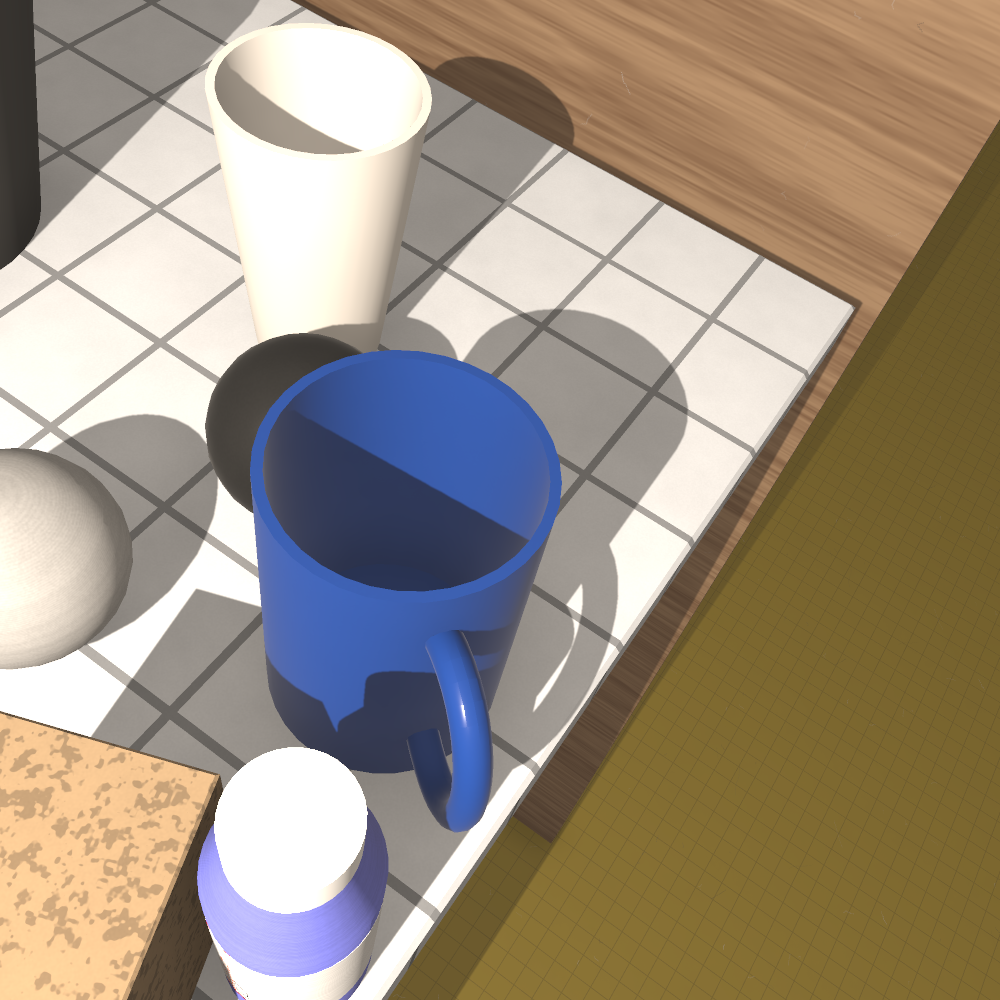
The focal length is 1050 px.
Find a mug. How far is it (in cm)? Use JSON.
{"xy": [399, 517], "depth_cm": 34.7}
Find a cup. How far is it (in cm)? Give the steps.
Location: (318, 204)
Opposite edges: (223, 176), (411, 194)
Span in pixels = sqrt((411 - 223)^2 + (194 - 176)^2) = 189 px
Real span: about 6.2 cm
Distance from the camera = focal length * real span / span in pixels = 1050 * 6.2 / 189 = 34.4 cm
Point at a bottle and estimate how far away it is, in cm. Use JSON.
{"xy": [293, 878], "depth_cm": 20.4}
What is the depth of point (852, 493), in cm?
163.9
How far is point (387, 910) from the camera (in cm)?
31.0
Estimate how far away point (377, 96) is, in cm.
37.3
